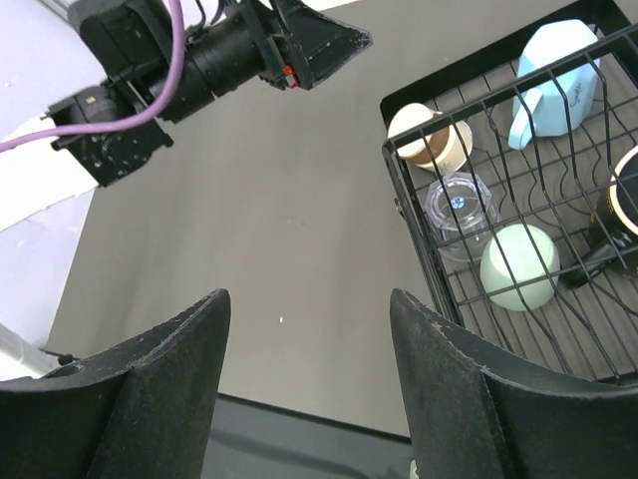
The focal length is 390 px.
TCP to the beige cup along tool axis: 30 cm
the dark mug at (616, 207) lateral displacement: 25 cm right
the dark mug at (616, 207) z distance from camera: 32 cm
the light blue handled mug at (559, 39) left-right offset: 25 cm right
